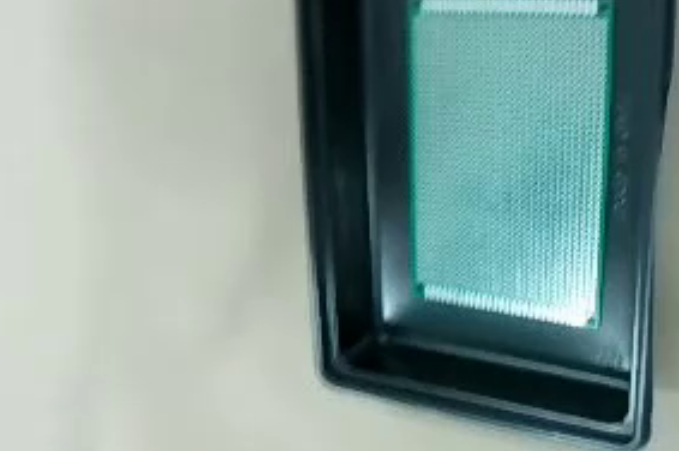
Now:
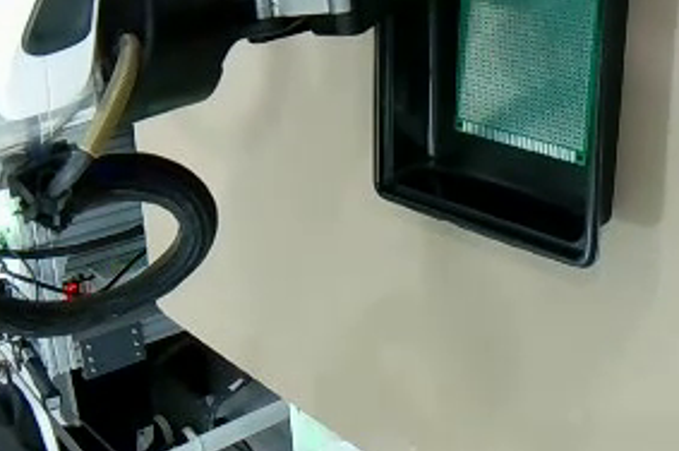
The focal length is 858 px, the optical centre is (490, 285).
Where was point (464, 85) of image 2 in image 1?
[422, 243]
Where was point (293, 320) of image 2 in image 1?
out of view
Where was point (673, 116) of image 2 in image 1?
out of view
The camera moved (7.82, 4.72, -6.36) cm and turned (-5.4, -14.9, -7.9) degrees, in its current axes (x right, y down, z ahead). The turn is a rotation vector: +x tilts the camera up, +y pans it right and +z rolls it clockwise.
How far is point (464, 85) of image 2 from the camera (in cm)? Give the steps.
Same point in image 1: (422, 243)
Lens distortion: small
Corrected for the turn = (422, 243) rotated by (5.4, 14.9, 7.9) degrees = (659, 166)
Shift in x = 659 - 464 = 195 px
Pixels from centre = 659 - 490 = 169 px
Depth = (focal length * move right - pixels from centre * move ahead) / shift = (858 * 7.82 - 169 * (-6.36)) / 195 = (6709.56 - (-1074.84)) / 195 = 7784.4 / 195 = 39.9 cm
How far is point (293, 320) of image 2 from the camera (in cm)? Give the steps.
Same point in image 1: out of view, so can't triangulate
Depth by eye ~ 57.5 cm
